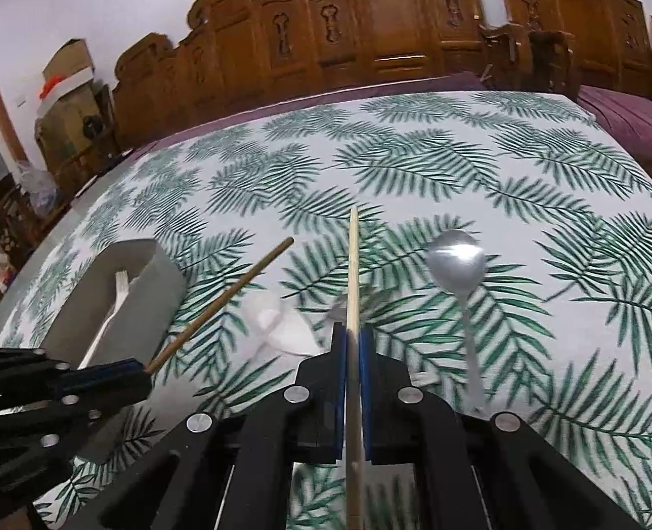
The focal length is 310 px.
Question: Which is farther away in this picture, the spot at pixel [175, 94] or the spot at pixel [260, 162]?
A: the spot at pixel [260, 162]
B: the spot at pixel [175, 94]
Answer: B

Question: In terms of distance to the camera, which is greater: the spot at pixel [401, 9] or the spot at pixel [463, 386]?
A: the spot at pixel [401, 9]
B: the spot at pixel [463, 386]
Answer: A

Question: The spot at pixel [576, 226] and the spot at pixel [476, 193]: distance?
A: 10 centimeters
B: 6 centimeters
Answer: A

Question: Please verify whether the lens is less than 10 centimeters from the spot at pixel [476, 193].
A: Yes
B: No
Answer: B

Question: Would you say the spot at pixel [189, 426] or the spot at pixel [576, 226] is farther from the camera?
A: the spot at pixel [576, 226]
B: the spot at pixel [189, 426]
Answer: A

Question: dist the spot at pixel [463, 386] to the spot at pixel [175, 94]?
A: 70 centimeters
B: 180 centimeters
C: 113 centimeters
Answer: B

Question: Could you work out the distance between the spot at pixel [260, 162] and the spot at pixel [189, 426]?
A: 44 centimeters
B: 25 centimeters
Answer: A

